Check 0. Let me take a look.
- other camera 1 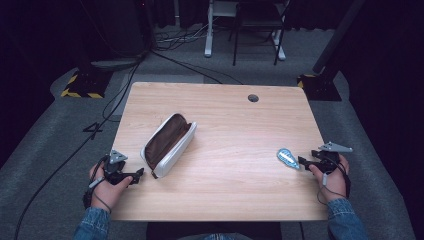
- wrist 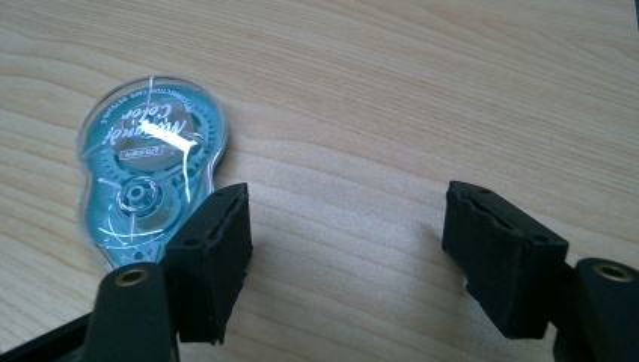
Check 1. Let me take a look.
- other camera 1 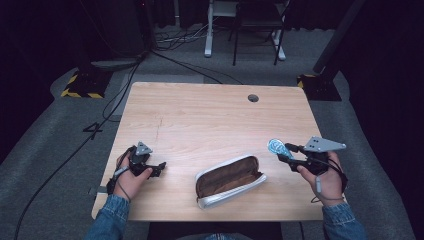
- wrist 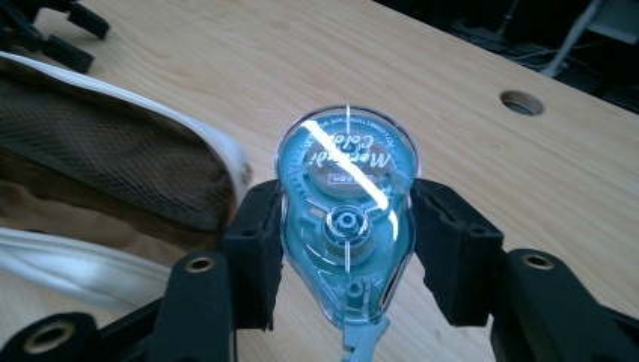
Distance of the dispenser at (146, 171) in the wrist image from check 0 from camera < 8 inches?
yes
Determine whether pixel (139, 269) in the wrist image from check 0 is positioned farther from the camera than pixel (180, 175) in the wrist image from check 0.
no
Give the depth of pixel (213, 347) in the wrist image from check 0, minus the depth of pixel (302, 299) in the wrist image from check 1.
-4.9 inches
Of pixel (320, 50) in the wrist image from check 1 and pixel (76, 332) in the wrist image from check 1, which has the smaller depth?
pixel (76, 332) in the wrist image from check 1
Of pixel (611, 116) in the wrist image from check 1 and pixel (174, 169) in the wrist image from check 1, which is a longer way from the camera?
pixel (611, 116) in the wrist image from check 1
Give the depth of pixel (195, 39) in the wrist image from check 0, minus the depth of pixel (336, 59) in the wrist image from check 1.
-9.7 inches
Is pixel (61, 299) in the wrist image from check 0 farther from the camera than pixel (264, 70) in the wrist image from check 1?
no
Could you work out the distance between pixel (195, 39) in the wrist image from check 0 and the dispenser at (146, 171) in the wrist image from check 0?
~3.4 inches
